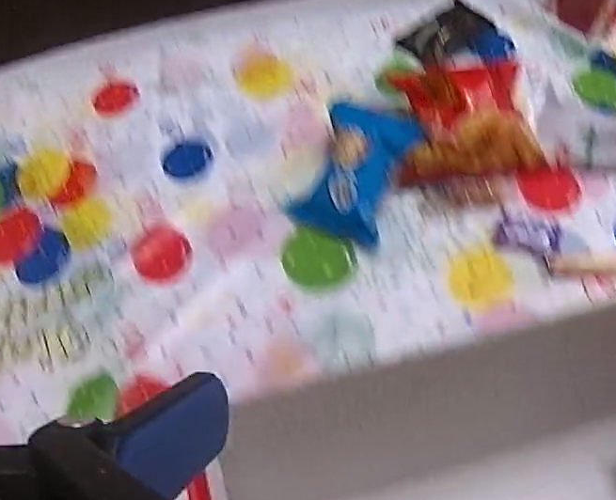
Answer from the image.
The spot at pixel (290,261) sits 44 centimeters from the camera.
Of the spot at pixel (340,138) and the spot at pixel (370,37), the one nearer the lens is the spot at pixel (340,138).
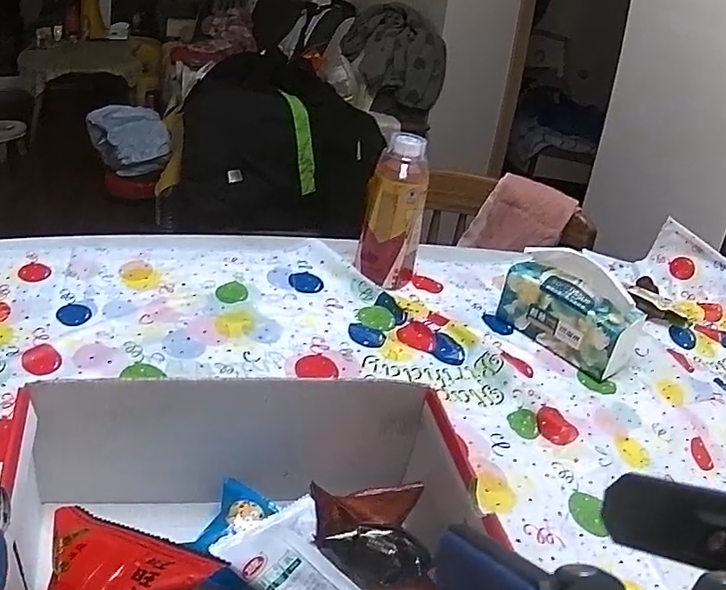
The spot at pixel (427,399) sits 46 centimeters from the camera.
Of the spot at pixel (36,114) and the spot at pixel (715,184), the one nearer the lens is the spot at pixel (715,184).
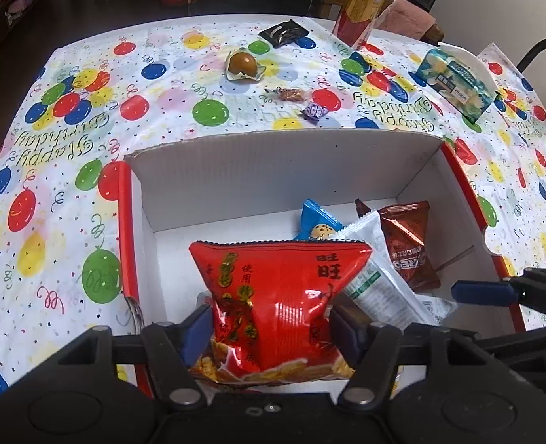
The spot at pixel (86,241) sits 25 centimeters from the camera.
Of the spot at pixel (90,176) and the spot at pixel (135,56), the one nearer the lens is the spot at pixel (90,176).
